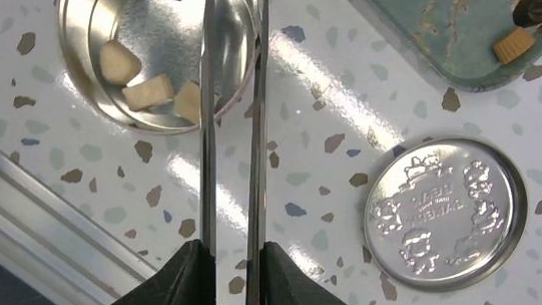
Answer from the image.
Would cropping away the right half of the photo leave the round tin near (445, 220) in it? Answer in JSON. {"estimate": "no"}
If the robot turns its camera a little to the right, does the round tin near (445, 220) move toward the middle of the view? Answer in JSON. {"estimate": "yes"}
